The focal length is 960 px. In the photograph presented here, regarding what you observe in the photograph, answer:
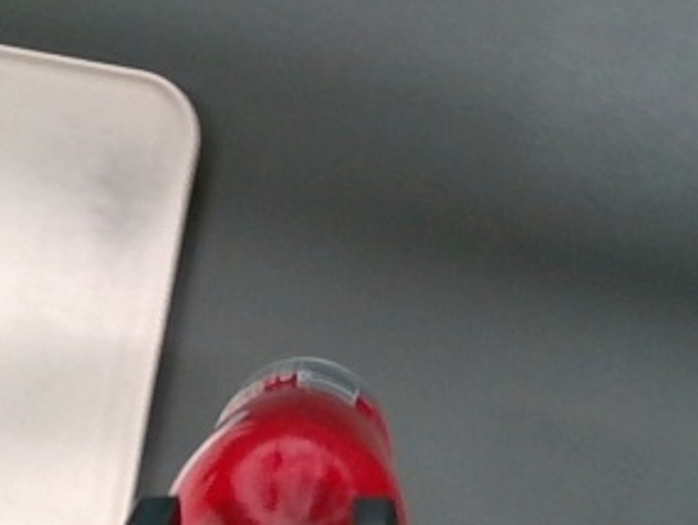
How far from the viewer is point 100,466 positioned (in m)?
0.505

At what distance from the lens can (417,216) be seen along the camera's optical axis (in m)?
0.505

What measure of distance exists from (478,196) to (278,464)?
0.353 m

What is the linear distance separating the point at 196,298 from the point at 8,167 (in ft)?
0.402

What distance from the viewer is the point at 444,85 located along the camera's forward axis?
503mm

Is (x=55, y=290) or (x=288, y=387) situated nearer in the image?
(x=288, y=387)

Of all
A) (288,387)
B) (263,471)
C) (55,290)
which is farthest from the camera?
(55,290)

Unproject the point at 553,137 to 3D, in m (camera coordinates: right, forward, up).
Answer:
(0.107, 0.505, 0.066)

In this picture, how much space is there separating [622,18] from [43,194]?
0.320 metres

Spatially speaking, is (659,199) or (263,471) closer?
(263,471)

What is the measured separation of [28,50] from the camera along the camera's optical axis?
494mm

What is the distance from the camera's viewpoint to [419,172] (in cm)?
50.4

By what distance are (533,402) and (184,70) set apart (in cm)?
25.4

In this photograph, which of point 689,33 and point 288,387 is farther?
point 689,33

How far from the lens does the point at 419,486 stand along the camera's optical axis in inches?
20.12

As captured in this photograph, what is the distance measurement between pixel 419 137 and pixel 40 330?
22.5cm

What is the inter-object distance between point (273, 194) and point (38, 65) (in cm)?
14.3

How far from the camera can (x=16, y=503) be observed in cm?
50.5

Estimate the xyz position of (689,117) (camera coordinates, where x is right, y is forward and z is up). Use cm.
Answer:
(17.9, 50.6, 7.7)

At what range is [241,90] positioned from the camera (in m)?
0.500

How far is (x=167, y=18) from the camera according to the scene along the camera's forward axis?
0.498 metres

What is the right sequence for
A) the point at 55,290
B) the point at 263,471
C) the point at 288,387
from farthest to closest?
1. the point at 55,290
2. the point at 288,387
3. the point at 263,471

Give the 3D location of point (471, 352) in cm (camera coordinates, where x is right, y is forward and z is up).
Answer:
(6.4, 50.9, -4.7)
